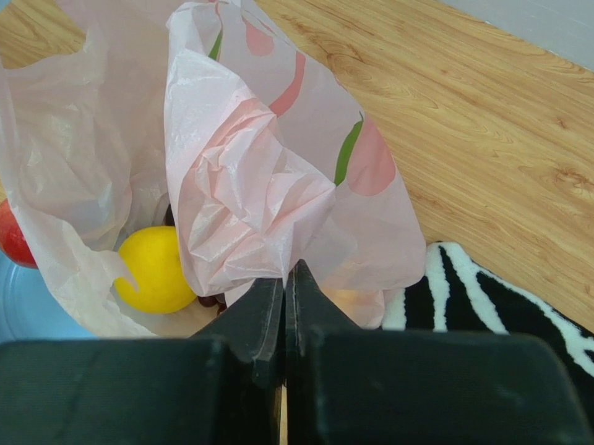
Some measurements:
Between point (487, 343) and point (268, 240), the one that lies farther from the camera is point (268, 240).
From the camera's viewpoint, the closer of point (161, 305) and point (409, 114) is point (161, 305).
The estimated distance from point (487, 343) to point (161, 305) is 317 millimeters.
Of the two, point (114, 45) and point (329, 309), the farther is point (114, 45).
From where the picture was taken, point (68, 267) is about 260 millimeters away.
